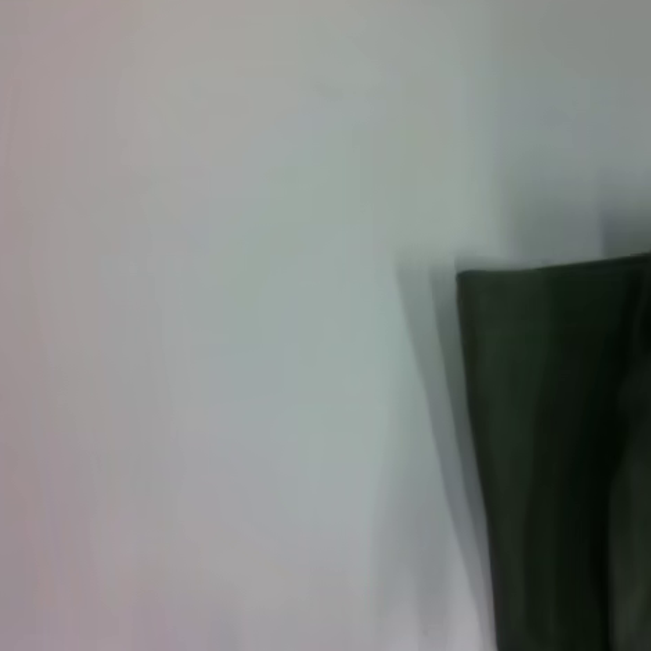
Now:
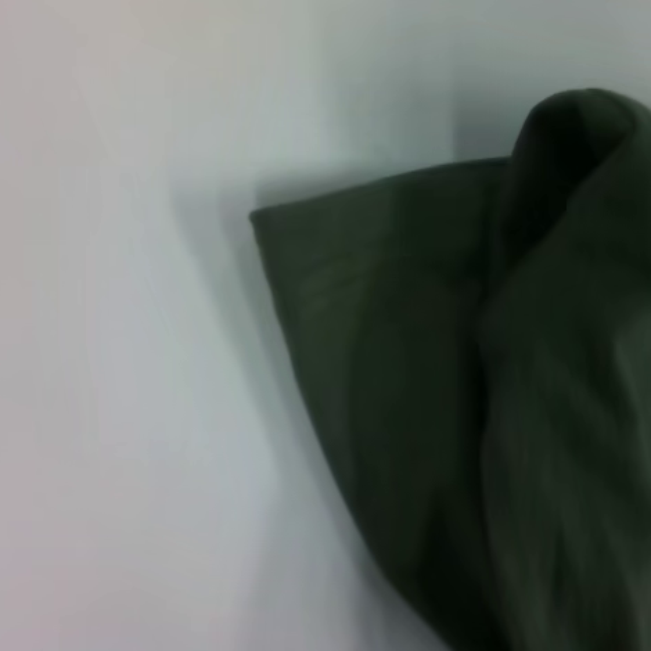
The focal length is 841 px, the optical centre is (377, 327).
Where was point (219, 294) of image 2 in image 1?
[429, 383]
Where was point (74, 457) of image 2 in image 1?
[338, 507]
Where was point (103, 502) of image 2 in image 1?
[358, 539]
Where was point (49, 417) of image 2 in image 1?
[321, 478]
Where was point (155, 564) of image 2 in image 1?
[396, 586]
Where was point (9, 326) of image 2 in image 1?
[293, 414]
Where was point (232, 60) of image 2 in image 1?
[430, 210]
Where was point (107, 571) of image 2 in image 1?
[364, 590]
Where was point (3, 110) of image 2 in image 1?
[283, 264]
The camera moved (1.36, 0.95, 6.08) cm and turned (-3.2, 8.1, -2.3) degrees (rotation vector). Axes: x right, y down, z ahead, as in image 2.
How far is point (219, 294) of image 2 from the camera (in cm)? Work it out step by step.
Same point in image 1: (429, 383)
Lens distortion: small
Without the rotation = (429, 383) rotated by (3.2, -8.1, 2.3) degrees = (309, 336)
Shift in x = 309 - 219 = 90 px
Pixels from centre = 309 - 377 = -68 px
Depth = (focal length * move right - pixels from centre * move ahead) / shift = (841 * 1.36 - (-68) * 6.08) / 90 = (1143.76 - (-413.44)) / 90 = 1557.2 / 90 = 17.3 cm
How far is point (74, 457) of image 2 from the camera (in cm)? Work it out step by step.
Same point in image 1: (338, 507)
Lens distortion: small
Without the rotation = (338, 507) rotated by (3.2, -8.1, 2.3) degrees = (212, 457)
Shift in x = 212 - 74 = 138 px
Pixels from centre = 212 - 377 = -165 px
Depth = (focal length * move right - pixels from centre * move ahead) / shift = (841 * 1.36 - (-165) * 6.08) / 138 = (1143.76 - (-1003.2)) / 138 = 2146.96 / 138 = 15.6 cm
